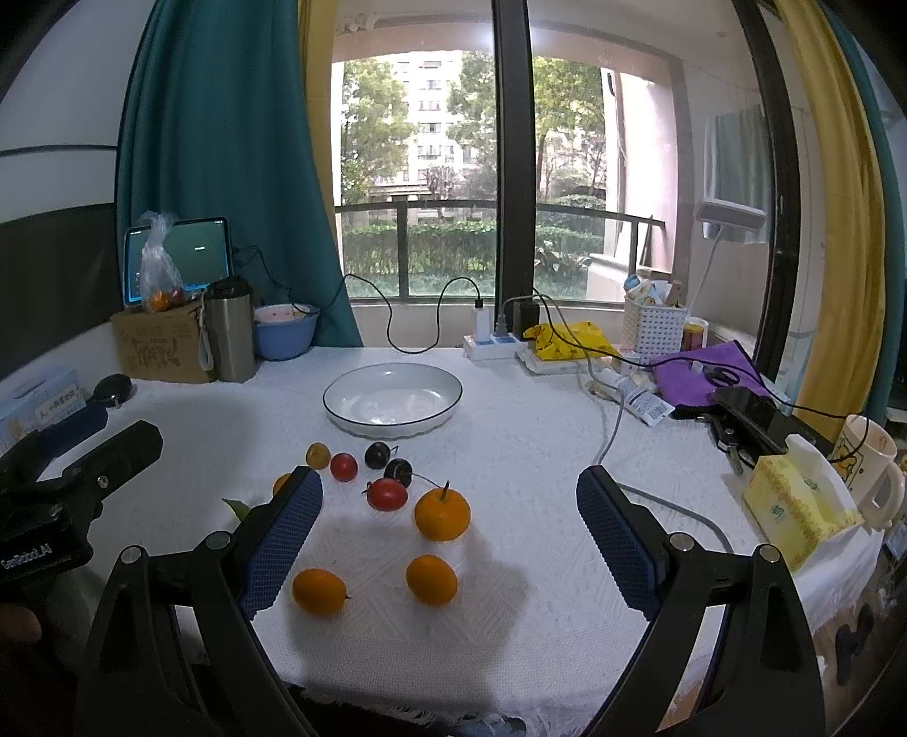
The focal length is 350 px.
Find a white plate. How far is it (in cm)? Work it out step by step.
Position in the image: (382, 400)
Endpoints: (323, 400), (458, 400)
Span in the image = 458 - 323 = 135 px
Physical span ≈ 17.4 cm
Depth = focal length × physical span / span in the image = 350 × 17.4 / 135 = 45.1 cm
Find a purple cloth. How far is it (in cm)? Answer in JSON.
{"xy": [681, 387], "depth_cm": 41.3}
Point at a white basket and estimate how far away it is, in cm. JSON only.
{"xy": [653, 329], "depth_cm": 51.8}
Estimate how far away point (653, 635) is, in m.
0.041
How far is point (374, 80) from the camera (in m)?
1.551
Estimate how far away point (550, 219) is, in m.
1.981
